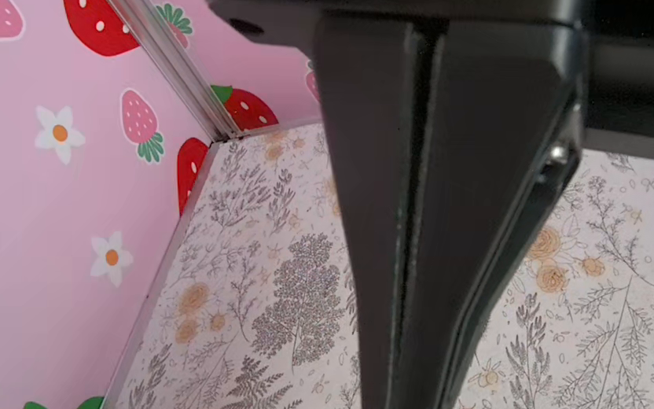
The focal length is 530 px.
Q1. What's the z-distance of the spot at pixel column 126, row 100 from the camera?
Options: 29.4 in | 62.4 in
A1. 29.4 in

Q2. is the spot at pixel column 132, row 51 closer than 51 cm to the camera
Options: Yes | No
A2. No

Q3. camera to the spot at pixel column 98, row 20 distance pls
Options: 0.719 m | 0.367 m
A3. 0.719 m

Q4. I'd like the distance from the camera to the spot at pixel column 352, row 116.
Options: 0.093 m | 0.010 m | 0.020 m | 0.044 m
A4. 0.093 m

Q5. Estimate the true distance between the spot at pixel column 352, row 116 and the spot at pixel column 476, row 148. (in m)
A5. 0.023 m.

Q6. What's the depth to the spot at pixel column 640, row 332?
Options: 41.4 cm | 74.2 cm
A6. 41.4 cm

